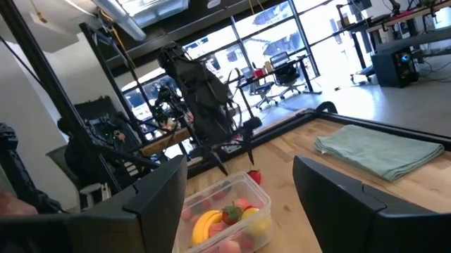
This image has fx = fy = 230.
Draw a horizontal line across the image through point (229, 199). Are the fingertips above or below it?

above

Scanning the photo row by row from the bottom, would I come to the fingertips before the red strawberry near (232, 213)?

no

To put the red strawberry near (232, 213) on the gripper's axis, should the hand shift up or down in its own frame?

down

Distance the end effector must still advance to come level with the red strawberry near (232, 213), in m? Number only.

0.238

